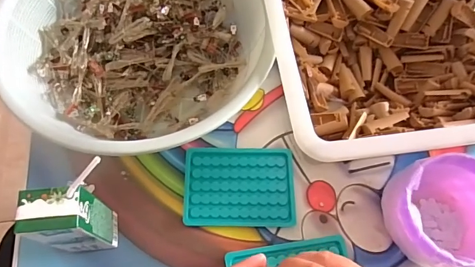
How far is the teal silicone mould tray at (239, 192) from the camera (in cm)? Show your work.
Edges: (184, 187), (294, 187)
True size ≈ 13.3 cm
Apparent size = 294 - 184 = 110 px
Focal length ≈ 380 px
Depth = focal length * true size / apparent size = 380 * 13.3 / 110 = 45.9 cm
